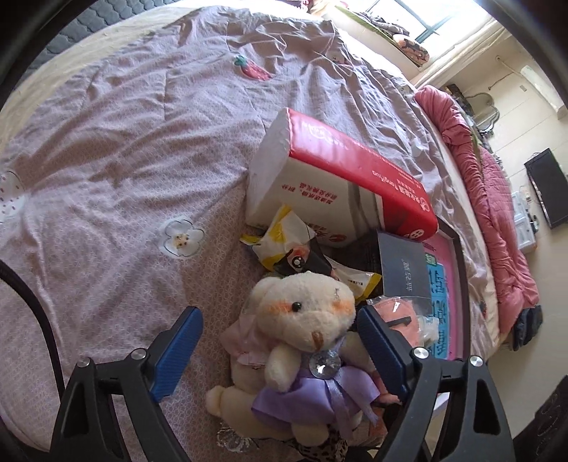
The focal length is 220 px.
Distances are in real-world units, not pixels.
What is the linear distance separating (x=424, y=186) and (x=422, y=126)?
315mm

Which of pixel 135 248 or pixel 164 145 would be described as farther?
pixel 164 145

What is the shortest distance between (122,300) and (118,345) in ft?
0.102

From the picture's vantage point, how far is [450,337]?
0.273m

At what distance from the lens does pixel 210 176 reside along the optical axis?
0.176 m

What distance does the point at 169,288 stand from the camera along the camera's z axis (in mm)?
132

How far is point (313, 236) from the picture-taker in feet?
0.495

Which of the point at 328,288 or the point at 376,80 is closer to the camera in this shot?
the point at 328,288

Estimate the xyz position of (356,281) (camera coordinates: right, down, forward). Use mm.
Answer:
(55, 24, 153)

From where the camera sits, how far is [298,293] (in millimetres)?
104

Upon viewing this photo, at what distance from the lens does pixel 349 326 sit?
105 mm

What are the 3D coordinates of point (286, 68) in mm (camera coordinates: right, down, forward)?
(9, -333, 302)

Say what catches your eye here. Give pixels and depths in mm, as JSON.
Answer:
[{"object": "cream teddy bear", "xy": [305, 312], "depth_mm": 97}]

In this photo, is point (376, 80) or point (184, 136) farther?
point (376, 80)

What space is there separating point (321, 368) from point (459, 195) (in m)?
0.793

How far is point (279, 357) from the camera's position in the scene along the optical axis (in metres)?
0.096

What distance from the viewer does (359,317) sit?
104 millimetres

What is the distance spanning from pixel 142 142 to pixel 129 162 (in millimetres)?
24
